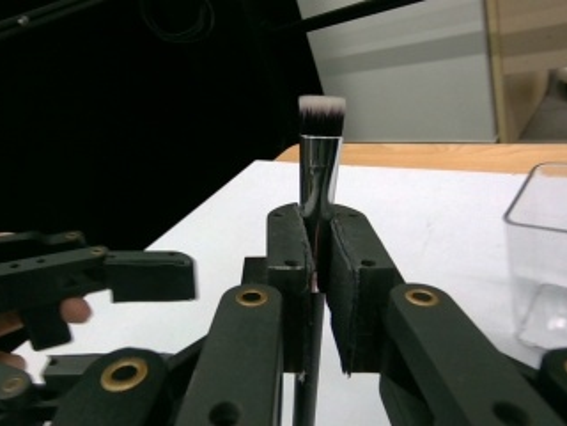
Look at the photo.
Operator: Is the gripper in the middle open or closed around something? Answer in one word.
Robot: Closed
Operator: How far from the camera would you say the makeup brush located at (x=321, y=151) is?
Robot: 9.1cm
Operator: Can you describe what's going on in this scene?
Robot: A black gripper is holding a makeup brush upright, bristles at the top, over a white surface. A clear, see-through container stands at the right, and part of another black gripper-like device with a hand near it is at the left. The background is very dark on the left and lighter on the right.
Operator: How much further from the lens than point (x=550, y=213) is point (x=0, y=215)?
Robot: 74.1cm
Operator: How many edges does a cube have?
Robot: Twelve edges
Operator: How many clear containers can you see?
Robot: Just one
